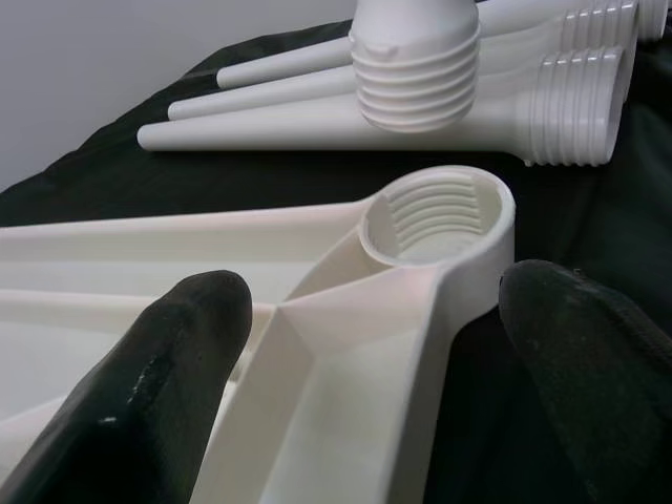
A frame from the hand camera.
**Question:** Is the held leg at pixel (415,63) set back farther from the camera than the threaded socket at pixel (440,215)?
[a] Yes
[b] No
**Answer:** [b]

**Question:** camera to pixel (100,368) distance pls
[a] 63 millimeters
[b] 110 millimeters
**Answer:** [a]

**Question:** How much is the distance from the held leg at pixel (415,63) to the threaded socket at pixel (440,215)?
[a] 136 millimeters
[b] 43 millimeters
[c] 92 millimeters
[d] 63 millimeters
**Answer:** [d]

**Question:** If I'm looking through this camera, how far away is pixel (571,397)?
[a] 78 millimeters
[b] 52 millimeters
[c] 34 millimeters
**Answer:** [a]

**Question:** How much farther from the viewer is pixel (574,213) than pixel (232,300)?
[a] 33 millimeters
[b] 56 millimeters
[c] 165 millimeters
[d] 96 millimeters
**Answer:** [d]

